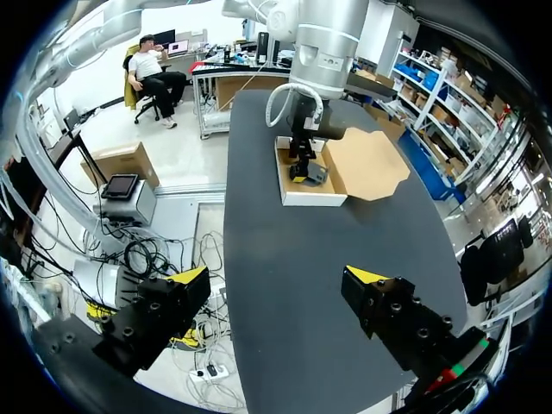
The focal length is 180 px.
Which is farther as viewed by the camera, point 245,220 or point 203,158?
point 203,158

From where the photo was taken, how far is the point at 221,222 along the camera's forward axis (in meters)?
1.163

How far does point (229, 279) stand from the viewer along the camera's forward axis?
0.946 feet

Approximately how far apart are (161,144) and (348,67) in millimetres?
1943

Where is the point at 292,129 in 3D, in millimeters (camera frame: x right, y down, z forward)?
(29, -150, 328)

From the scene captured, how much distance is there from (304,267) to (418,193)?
51.0cm

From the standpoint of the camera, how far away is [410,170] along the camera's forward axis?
572mm

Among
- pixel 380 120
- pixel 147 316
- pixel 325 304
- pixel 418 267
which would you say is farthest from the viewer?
pixel 380 120

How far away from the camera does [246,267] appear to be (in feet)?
0.999

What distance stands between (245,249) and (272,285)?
3.17 inches

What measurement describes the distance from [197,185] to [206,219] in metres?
0.314

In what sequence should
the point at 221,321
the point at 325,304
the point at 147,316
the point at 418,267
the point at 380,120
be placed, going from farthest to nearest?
the point at 380,120
the point at 221,321
the point at 418,267
the point at 325,304
the point at 147,316

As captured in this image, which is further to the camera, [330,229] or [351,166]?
[351,166]

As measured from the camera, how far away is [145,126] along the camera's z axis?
1733 millimetres

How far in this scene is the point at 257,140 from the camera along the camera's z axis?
19.90 inches

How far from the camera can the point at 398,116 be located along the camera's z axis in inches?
83.97

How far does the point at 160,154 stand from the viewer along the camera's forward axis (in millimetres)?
1468

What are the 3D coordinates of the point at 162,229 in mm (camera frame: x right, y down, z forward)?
(-727, 141, 974)

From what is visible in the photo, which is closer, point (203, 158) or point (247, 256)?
point (247, 256)

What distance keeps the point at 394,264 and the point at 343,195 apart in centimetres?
20.4

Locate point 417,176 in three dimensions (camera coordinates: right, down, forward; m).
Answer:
(0.561, -0.125, 0.563)

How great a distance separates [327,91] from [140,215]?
3.605 feet

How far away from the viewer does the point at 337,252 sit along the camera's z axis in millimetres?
344
